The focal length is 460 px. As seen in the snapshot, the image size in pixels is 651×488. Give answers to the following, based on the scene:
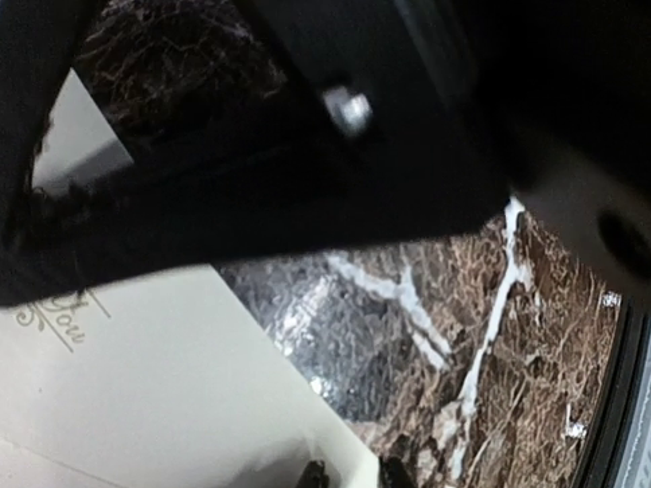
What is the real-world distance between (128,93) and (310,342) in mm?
67

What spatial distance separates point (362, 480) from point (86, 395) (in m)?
0.07

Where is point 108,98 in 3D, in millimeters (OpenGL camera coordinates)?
(-44, 29, -83)

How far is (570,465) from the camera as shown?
167 millimetres

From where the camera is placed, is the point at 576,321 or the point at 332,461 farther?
the point at 576,321

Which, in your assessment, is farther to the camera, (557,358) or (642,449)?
(642,449)

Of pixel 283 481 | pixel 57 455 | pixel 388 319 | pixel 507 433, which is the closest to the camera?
pixel 57 455

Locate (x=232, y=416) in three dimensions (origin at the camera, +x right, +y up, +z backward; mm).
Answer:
(-19, -35, -89)

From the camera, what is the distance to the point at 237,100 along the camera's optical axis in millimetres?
101

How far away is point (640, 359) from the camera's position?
231 millimetres

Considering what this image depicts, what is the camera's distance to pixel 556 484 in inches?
6.22

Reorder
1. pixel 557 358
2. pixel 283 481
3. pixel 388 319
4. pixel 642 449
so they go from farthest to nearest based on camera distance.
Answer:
pixel 642 449 > pixel 557 358 > pixel 388 319 > pixel 283 481

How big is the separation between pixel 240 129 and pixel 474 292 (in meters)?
0.10

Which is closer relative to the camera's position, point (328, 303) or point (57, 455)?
point (57, 455)

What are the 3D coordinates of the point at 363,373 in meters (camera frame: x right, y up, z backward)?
(0.009, -0.032, -0.110)

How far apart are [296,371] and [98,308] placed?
4.5cm

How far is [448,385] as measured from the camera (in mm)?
127

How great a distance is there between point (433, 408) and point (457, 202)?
8.7 cm

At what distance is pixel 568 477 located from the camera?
0.16 m

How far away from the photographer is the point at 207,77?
9.7 cm

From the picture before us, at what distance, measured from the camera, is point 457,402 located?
0.422 ft

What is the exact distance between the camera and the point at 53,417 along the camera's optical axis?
0.07 m
